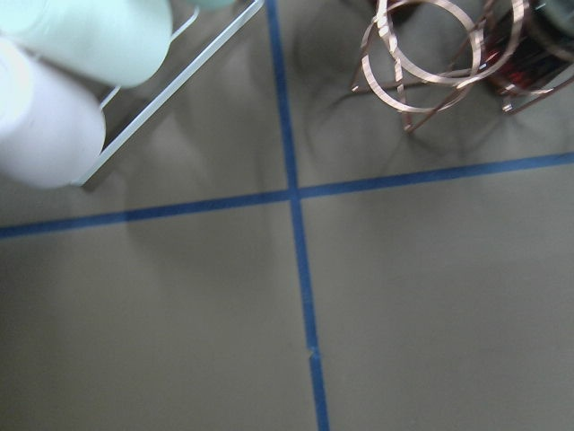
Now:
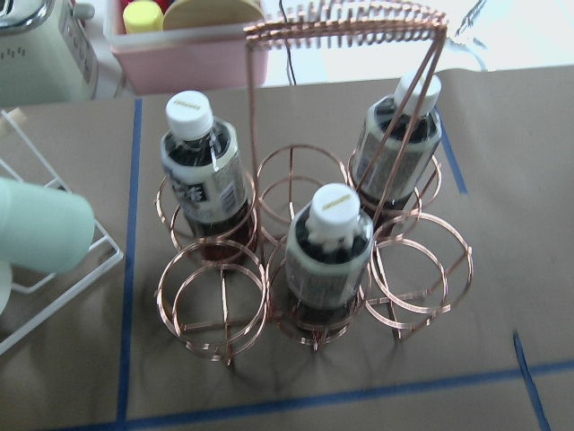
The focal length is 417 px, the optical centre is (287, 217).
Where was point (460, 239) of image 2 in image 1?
out of view
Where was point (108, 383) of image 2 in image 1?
[272, 151]
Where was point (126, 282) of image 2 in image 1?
[271, 36]
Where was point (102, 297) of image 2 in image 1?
[247, 55]
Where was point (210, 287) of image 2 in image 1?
[374, 45]
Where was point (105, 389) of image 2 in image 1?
[270, 157]
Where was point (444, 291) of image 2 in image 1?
out of view
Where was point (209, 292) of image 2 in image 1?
[374, 50]
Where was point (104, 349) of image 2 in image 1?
[261, 115]
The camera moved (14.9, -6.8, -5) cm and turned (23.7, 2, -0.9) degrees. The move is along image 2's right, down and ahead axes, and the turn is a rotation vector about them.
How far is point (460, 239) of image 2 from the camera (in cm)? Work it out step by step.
Match in image 1: out of view, so can't triangulate
Depth ≈ 48.3 cm
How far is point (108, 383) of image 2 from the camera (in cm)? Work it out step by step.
Match in image 1: (272, 151)
Lens distortion: small
Without the rotation = (272, 151) rotated by (-23.7, -2, 0.9) degrees = (256, 326)
Parallax in x = 256 - 108 = 148 px
Pixels from centre = 256 - 287 = -31 px
Depth = (focal length · move right - pixels from centre · move ahead) / parallax = (417 · 14.9 - (-31) · (-5)) / 148 = (6213.3 - 155) / 148 = 6058.3 / 148 = 40.9 cm
